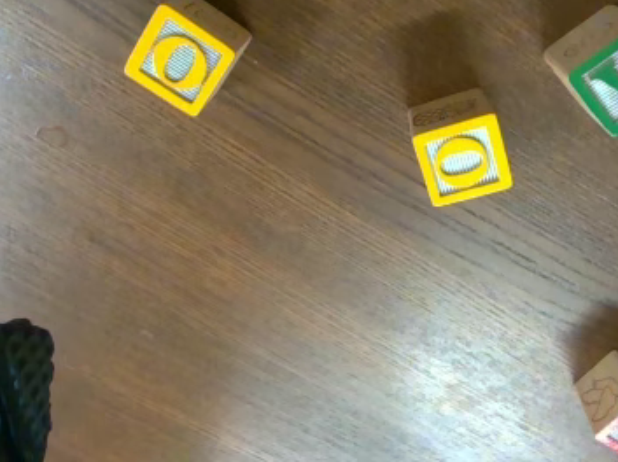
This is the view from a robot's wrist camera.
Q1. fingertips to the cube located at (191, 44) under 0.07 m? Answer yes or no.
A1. no

